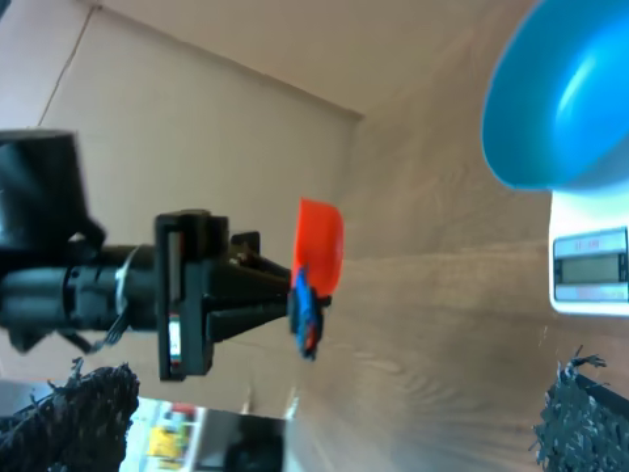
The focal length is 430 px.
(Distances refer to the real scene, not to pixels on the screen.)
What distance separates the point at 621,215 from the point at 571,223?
1.71 inches

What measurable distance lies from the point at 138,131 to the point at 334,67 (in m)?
0.414

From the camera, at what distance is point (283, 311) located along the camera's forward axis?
0.259m

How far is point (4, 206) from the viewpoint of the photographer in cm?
23.6

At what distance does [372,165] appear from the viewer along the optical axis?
34.49 inches

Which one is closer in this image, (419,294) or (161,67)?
(419,294)

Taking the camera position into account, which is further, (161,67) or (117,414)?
(161,67)

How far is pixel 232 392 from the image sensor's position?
949 mm

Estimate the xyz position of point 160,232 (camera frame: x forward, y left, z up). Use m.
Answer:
(0.241, 0.084, 0.002)

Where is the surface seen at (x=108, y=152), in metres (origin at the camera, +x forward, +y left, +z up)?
(0.857, 0.400, 0.162)

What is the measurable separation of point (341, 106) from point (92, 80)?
20.27 inches

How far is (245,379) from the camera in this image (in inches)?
37.81

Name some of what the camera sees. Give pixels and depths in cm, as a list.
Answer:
- scoop (319, 249): 24.4 cm

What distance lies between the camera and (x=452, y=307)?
50.3 cm

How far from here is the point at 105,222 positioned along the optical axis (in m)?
0.852

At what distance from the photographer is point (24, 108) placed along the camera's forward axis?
811mm

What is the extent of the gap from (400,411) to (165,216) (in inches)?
17.25

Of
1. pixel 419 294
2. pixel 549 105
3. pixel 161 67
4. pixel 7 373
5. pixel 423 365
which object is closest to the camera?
pixel 549 105
